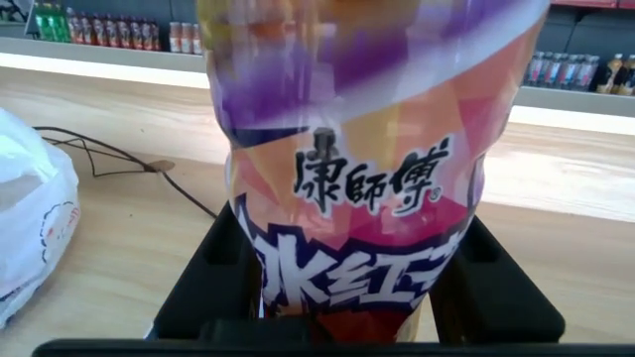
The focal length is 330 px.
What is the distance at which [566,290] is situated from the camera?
331 millimetres

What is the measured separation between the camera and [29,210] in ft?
0.985

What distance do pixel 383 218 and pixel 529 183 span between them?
416mm

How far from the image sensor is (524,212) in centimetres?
41.9

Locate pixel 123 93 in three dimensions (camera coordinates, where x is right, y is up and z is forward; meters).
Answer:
(-0.285, 0.127, 0.472)

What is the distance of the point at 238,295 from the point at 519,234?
0.416 meters

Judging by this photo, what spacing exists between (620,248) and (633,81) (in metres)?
1.419

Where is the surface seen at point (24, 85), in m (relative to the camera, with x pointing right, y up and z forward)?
(-0.455, 0.147, 0.497)

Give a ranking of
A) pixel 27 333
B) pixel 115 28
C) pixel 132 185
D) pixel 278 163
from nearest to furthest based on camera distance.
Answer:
pixel 278 163
pixel 27 333
pixel 132 185
pixel 115 28

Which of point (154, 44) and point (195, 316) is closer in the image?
point (195, 316)

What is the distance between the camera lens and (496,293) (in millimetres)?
74

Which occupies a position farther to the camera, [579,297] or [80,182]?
[80,182]

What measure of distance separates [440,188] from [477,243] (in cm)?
3.6

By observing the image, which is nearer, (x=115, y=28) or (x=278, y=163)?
(x=278, y=163)

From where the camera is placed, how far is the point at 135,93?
470 millimetres

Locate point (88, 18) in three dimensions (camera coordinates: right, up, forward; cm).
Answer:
(-110.9, 78.8, 155.1)

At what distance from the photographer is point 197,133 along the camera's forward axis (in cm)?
50.0

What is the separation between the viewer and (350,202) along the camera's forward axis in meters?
0.062

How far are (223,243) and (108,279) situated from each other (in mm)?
308

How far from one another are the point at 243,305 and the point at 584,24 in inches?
76.55

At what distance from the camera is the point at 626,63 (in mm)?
1304

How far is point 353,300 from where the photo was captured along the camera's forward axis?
2.96 inches

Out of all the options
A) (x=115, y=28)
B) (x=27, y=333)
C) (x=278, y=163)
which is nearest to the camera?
(x=278, y=163)
